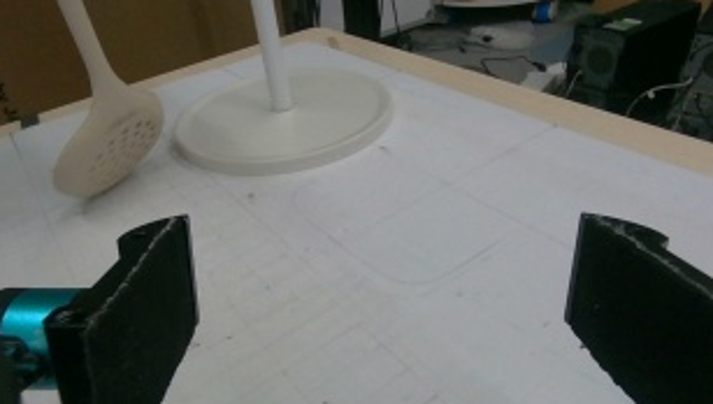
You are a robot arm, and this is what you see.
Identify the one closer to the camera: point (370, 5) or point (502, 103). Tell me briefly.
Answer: It's point (502, 103).
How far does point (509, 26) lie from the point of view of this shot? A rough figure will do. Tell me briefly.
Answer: About 10 feet.
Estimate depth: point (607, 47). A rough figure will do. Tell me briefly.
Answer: Approximately 5 feet.
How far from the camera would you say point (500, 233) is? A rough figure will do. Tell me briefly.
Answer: Depth: 1 foot.
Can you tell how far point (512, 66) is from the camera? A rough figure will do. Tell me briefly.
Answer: Close to 8 feet.
